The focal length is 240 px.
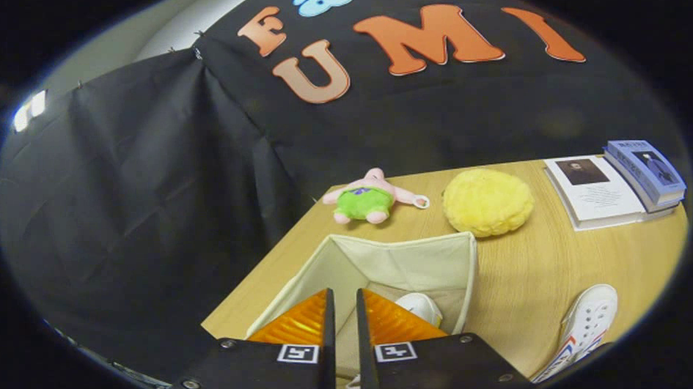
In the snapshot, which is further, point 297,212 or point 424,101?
point 297,212

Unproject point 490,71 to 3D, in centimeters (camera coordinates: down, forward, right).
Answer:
(-38.3, 46.9, 38.1)

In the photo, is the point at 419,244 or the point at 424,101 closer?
the point at 419,244

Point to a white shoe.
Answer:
(419,306)

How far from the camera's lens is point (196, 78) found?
0.733 metres

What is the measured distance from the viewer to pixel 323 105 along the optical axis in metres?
0.763

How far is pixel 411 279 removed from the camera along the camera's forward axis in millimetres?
266

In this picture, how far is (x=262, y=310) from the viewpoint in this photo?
41.2 centimetres

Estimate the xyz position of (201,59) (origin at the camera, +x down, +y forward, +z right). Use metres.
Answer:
(-0.685, 0.732, -0.616)

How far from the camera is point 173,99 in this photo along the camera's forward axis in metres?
0.675

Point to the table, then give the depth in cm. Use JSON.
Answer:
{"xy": [526, 280], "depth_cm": 24.5}

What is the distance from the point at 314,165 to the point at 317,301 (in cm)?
87.2

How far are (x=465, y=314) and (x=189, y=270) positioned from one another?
2.989ft

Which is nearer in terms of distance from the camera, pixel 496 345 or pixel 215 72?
pixel 496 345

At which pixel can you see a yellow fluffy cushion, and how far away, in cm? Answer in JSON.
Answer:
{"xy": [487, 201], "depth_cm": 31.3}

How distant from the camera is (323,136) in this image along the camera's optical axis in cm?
85.2

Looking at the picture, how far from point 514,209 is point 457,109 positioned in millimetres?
429

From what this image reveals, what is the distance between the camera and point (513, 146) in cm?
56.8

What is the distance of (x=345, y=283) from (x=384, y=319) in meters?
0.197

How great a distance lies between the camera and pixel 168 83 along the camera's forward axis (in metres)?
0.645

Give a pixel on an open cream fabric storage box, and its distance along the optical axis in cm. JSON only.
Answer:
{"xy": [453, 258], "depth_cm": 21.3}
